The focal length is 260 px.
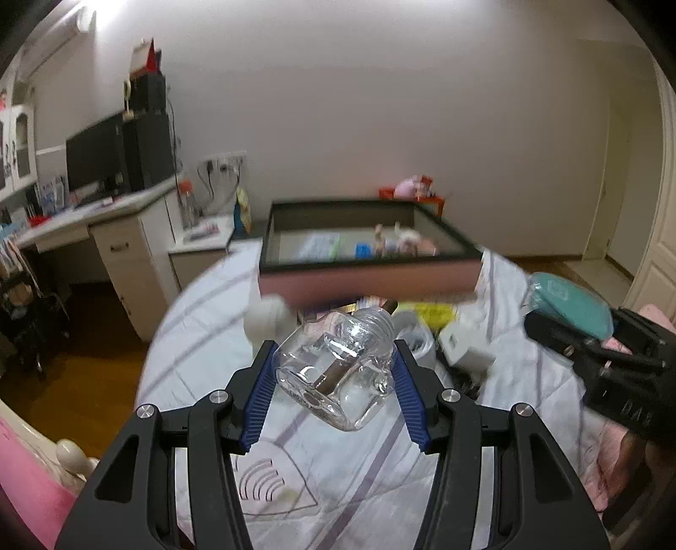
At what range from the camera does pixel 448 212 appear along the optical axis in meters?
1.56

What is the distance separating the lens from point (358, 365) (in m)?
0.10

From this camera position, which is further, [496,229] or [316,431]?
[496,229]

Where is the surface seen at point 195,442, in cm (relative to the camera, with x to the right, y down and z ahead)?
(-3.7, 4.4, 5.3)

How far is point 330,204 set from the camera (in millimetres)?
468

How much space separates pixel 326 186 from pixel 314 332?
54.04 inches

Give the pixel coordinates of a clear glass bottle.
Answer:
(338, 372)

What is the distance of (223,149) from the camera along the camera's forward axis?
1.18 m

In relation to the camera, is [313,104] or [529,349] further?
[313,104]

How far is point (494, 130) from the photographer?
50.35 inches

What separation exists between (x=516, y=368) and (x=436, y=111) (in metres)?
1.52

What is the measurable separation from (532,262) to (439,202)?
4.619ft

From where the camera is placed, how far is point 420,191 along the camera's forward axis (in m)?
1.37

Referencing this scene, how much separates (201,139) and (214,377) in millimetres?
1368

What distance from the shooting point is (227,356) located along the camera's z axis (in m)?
0.23

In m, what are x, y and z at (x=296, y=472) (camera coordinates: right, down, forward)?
(-0.024, 0.131, 0.139)

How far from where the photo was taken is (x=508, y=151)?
136.1 cm

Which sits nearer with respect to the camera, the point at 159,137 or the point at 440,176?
the point at 159,137
